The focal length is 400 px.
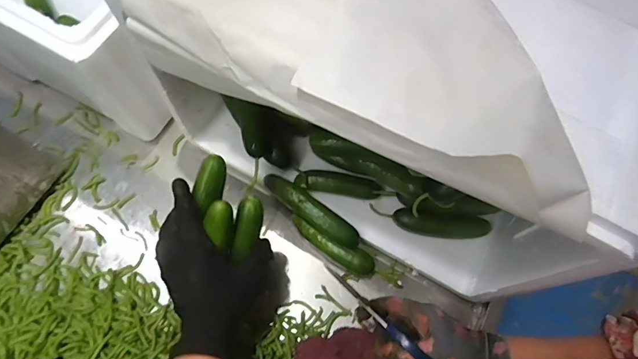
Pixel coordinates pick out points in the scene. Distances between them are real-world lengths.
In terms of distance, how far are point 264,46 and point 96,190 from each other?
15.36 inches

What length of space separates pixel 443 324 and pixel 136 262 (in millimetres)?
385

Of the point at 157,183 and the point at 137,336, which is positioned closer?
the point at 137,336

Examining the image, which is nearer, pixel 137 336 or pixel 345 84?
pixel 345 84

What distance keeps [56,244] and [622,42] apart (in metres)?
0.65

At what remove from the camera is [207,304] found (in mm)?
401

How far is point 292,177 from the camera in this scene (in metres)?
0.52

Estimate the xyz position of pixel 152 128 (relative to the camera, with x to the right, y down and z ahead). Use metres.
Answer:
(-0.223, -0.069, 0.549)

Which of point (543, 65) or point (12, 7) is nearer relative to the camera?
point (543, 65)

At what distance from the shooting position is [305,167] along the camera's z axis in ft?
1.76

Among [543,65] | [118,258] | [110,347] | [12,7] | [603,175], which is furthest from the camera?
[118,258]

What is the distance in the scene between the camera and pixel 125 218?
0.54 m

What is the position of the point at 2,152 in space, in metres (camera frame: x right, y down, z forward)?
(-0.415, -0.035, 0.547)

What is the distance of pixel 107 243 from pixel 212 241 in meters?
0.21

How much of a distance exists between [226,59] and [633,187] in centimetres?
29.5

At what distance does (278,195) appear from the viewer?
51.4 centimetres

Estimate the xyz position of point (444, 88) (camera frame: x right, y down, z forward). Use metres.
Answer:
(0.086, -0.062, 0.268)

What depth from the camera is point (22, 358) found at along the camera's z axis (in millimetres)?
466

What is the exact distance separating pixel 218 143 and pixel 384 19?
324mm

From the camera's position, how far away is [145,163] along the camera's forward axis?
0.57 metres

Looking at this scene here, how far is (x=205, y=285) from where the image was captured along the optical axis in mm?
400

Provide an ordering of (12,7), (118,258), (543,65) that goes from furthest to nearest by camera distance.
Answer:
1. (118,258)
2. (12,7)
3. (543,65)

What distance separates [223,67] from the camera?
300 mm
